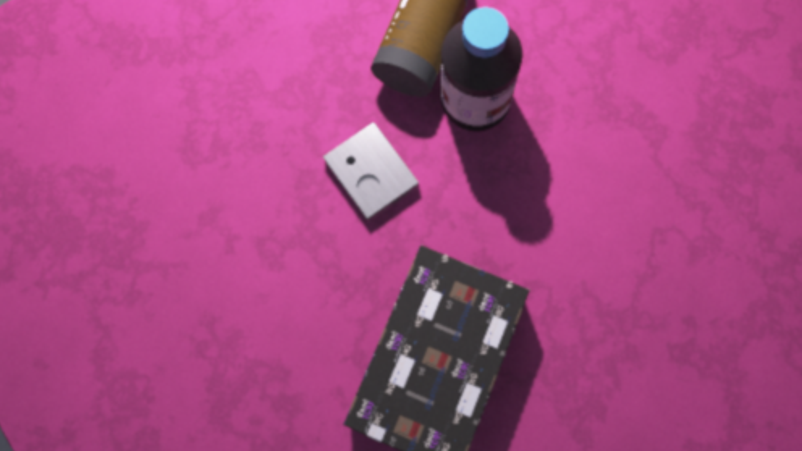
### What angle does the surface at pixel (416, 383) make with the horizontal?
0 deg.

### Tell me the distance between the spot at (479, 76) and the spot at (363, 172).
5.1 inches.

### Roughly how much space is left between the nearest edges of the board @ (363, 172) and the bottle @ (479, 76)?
2.1 inches.

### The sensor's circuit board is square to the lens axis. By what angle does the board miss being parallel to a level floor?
12 deg.

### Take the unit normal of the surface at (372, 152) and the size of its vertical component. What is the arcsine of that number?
90 deg.

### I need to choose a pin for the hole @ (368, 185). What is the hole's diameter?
0.7 inches.

